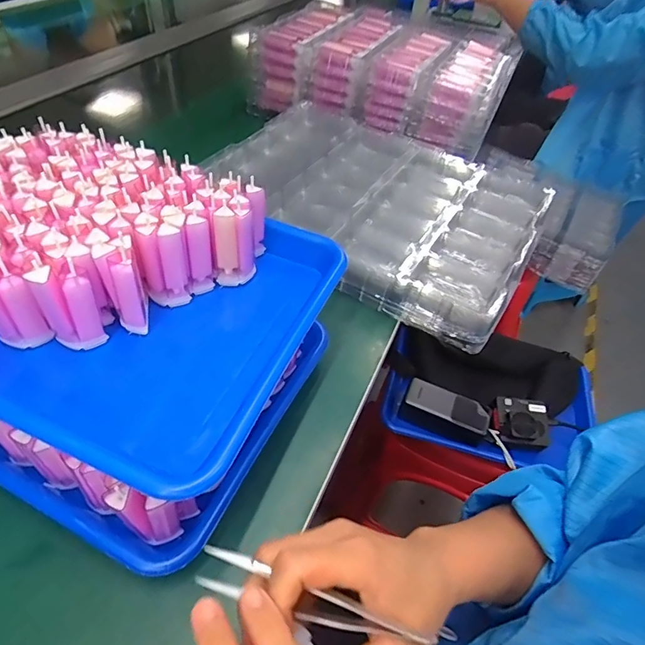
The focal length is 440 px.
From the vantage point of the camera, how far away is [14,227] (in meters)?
0.299

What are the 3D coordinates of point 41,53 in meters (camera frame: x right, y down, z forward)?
(-1.245, -1.192, 1.935)

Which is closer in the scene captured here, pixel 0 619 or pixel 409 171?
pixel 0 619

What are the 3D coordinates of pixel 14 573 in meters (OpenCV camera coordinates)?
(-0.204, 0.166, 0.289)

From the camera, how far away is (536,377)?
29.86 inches

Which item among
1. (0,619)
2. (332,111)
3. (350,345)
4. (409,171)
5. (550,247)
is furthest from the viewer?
(550,247)

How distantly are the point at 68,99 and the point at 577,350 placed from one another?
2.288 metres

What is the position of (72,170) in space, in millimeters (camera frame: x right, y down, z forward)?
(-204, -124, 358)

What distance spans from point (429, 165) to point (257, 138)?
255mm

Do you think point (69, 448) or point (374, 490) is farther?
point (374, 490)

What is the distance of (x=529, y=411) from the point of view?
679mm

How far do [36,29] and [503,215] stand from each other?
7.315 ft

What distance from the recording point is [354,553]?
9.16 inches

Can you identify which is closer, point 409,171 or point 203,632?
point 203,632

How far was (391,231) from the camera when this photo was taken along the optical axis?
1.800 ft

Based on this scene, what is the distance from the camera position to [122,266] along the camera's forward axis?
0.285 metres

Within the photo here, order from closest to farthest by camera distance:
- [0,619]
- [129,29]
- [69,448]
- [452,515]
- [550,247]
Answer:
[69,448] < [0,619] < [550,247] < [452,515] < [129,29]

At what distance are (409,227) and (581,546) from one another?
14.99 inches

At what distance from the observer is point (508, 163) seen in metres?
1.147

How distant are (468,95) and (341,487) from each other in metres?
0.894

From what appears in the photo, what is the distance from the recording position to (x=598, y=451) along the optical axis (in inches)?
11.86

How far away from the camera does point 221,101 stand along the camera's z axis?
1.844 m

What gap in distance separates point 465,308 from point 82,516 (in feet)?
1.198
